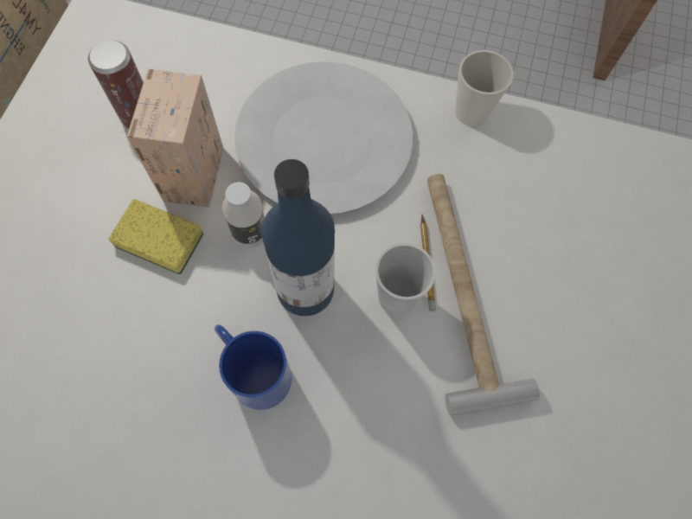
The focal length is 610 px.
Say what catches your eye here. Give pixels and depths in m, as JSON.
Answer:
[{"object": "plate", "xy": [326, 133], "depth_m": 0.883}, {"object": "mug", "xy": [254, 368], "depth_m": 0.754}, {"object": "cup", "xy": [403, 277], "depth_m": 0.788}, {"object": "sponge", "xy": [156, 236], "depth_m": 0.792}]

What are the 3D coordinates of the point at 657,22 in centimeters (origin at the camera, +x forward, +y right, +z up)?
(200.7, 103.4, 78.8)

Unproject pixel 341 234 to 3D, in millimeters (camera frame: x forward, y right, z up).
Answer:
(828, -7, 34)

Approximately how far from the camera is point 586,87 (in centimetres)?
190.1

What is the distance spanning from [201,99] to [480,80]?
0.403 meters

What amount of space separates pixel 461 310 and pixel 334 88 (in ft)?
1.264

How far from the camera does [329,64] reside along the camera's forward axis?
914 millimetres

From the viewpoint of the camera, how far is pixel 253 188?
85.1 cm

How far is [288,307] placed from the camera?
768 mm

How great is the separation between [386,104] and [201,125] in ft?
0.931

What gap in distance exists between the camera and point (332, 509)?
27.52 inches

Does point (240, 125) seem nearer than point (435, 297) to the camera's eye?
No

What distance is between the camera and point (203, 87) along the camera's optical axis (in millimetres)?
740

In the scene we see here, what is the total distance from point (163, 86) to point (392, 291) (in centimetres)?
37.9

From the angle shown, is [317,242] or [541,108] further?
[541,108]

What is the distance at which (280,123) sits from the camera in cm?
88.8

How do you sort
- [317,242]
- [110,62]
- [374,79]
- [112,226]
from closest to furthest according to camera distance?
[317,242]
[110,62]
[112,226]
[374,79]

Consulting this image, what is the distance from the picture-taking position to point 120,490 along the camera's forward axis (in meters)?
0.702
